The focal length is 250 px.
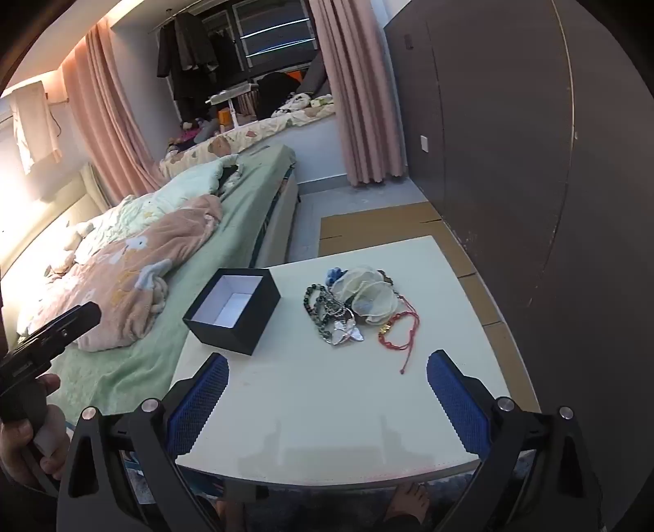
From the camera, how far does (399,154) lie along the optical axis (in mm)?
1568

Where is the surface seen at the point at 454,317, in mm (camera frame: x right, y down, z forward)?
(168, 49, 299)

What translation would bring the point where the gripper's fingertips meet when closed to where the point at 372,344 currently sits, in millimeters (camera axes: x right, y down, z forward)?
(57, 44, 178)

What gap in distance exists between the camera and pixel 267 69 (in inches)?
73.23

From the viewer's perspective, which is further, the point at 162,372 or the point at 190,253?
the point at 190,253

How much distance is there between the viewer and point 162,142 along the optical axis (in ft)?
5.730

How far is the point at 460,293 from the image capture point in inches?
12.71

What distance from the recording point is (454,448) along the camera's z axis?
0.602ft

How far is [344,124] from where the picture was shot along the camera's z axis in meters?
1.398

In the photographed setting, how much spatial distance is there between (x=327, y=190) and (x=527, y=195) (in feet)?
5.126

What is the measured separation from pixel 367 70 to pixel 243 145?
3.421ft

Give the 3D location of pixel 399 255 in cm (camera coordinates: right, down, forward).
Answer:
(12.5, -4.2, 41.7)

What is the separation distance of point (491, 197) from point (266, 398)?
0.885 m

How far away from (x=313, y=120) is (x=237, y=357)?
170.7cm

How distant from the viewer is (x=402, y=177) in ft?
5.889

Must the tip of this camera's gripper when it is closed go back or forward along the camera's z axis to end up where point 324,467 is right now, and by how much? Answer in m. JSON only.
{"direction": "forward", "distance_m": 0.074}

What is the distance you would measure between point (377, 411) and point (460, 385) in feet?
0.631

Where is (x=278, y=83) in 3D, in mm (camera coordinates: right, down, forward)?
(-408, -1680, 1631)

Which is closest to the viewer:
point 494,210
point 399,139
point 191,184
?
point 494,210

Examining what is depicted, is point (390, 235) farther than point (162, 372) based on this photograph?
Yes

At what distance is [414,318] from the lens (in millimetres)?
319

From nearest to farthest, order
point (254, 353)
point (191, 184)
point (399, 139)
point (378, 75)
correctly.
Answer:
point (254, 353)
point (191, 184)
point (378, 75)
point (399, 139)

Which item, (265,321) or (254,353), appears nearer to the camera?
(254,353)

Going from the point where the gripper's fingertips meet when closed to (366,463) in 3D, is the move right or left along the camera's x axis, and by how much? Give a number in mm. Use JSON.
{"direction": "right", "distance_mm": 38}

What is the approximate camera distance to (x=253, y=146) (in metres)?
1.627

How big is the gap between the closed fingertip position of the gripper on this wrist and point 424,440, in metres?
0.172

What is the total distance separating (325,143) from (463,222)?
1162mm
